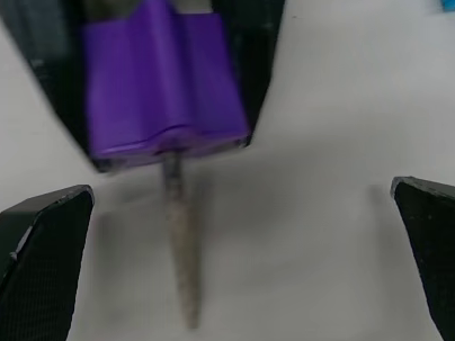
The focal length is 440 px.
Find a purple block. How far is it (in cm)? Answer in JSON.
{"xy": [162, 92], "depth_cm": 8.2}
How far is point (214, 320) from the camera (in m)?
0.103
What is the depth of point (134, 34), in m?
0.088
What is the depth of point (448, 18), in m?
0.122
